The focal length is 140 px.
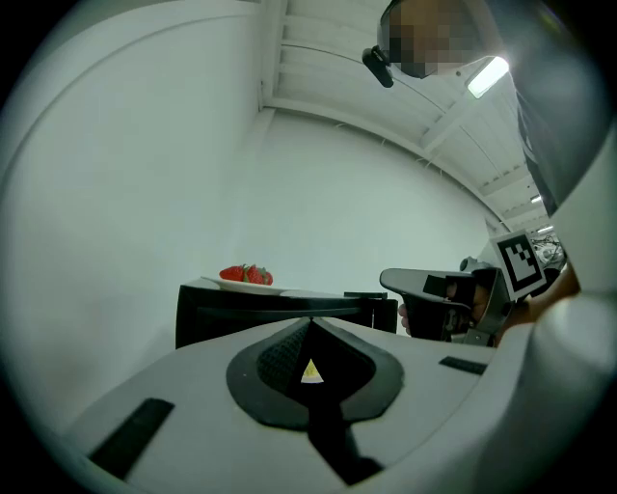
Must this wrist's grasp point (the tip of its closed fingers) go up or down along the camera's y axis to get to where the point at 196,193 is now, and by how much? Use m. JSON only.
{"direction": "up", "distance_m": 0.319}

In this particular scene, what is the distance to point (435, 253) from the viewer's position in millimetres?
1287

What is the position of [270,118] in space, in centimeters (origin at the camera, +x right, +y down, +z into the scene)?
(-39.9, -127.6, 116.2)

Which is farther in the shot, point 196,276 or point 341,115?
point 341,115

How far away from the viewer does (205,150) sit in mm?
595

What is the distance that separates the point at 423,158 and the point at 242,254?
7.745 ft

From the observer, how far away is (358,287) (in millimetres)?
1045

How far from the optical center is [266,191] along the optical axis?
1.039 meters

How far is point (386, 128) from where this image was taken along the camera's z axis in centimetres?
134.6

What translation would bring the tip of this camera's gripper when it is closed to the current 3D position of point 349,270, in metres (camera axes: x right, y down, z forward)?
(0.284, 0.137, 0.946)

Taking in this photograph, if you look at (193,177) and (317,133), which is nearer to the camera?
(193,177)

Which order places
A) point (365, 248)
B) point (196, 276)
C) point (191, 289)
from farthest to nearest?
point (365, 248) → point (196, 276) → point (191, 289)

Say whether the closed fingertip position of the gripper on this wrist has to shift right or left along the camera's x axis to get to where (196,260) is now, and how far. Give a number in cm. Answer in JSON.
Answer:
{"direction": "left", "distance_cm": 63.6}

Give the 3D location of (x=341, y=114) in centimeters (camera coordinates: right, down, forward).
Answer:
(33.0, -137.3, 120.5)

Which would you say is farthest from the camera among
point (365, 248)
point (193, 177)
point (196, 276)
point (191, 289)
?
point (365, 248)

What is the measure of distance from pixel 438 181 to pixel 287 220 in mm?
2158

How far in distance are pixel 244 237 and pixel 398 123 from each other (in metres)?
2.072

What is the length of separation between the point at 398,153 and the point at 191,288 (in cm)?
216.6

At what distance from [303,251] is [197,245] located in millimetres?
660

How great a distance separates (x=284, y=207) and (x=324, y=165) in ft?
1.825

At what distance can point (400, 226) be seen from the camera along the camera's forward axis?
124.0cm

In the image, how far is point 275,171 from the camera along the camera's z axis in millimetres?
1089

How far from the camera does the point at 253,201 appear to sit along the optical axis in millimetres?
1000

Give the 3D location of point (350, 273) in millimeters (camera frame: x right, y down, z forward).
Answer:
(299, 212, 1052)

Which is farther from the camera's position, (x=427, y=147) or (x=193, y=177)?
(x=427, y=147)

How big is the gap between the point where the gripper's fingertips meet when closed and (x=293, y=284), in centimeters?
87.8

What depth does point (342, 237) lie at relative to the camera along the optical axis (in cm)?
109.4
